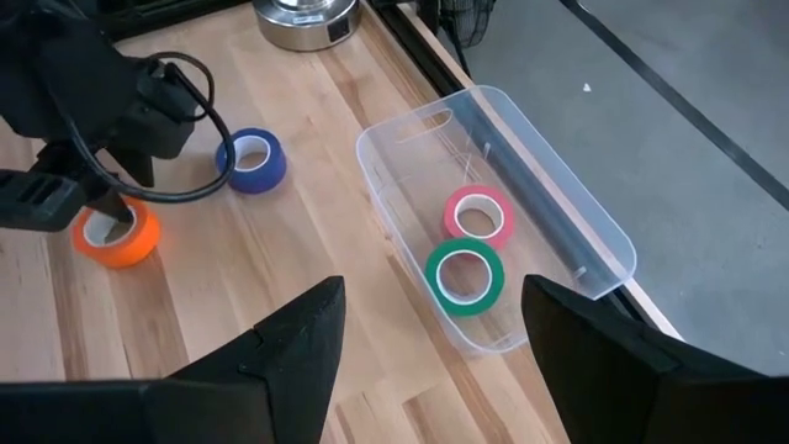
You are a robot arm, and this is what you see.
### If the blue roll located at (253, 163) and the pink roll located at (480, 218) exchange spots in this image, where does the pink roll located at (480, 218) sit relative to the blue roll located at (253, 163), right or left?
Left.

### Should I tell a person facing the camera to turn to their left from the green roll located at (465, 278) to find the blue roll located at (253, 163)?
No.

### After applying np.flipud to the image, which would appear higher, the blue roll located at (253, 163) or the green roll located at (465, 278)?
The green roll.

